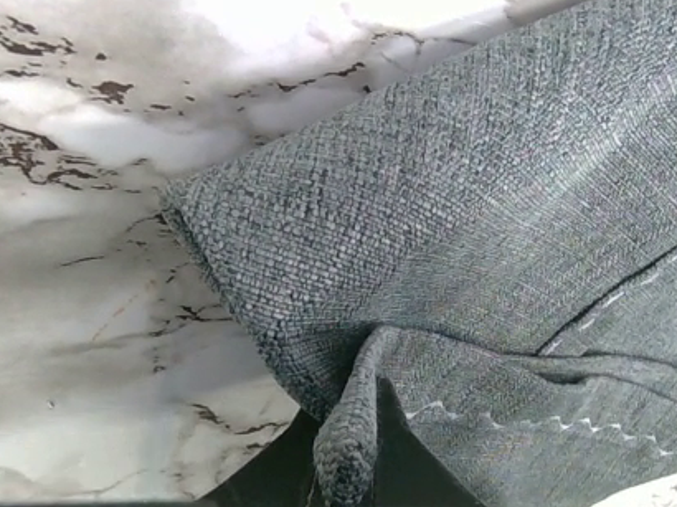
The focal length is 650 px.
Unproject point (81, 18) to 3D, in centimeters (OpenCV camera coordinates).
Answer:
(-3.7, -3.4, 10.0)

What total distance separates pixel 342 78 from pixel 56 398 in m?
0.084

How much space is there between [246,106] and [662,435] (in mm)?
238

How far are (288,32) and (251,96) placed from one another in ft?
0.041

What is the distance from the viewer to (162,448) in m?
0.152

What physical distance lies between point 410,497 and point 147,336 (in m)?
0.074

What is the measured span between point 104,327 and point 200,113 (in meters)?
0.046

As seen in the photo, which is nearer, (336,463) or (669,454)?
(336,463)

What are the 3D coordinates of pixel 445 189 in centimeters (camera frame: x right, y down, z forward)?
(2.2, -1.3, 13.2)

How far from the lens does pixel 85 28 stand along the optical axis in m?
0.100

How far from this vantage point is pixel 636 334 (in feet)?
0.714

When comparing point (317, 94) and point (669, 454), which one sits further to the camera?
point (669, 454)

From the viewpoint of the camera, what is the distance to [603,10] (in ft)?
0.453

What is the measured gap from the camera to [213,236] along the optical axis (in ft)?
0.380

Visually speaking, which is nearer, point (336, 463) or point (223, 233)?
point (336, 463)

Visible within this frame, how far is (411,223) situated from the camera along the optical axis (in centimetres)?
13.1

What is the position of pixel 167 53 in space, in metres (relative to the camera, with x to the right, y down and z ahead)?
(-0.027, -0.031, 0.107)

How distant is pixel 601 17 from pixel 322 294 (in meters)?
0.084

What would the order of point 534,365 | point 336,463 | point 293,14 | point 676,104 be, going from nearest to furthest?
point 336,463
point 293,14
point 676,104
point 534,365

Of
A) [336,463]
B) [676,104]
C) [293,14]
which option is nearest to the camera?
[336,463]

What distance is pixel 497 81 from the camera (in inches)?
5.16

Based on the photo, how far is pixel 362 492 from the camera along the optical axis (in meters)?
0.080

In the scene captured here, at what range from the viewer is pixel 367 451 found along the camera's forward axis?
0.314ft
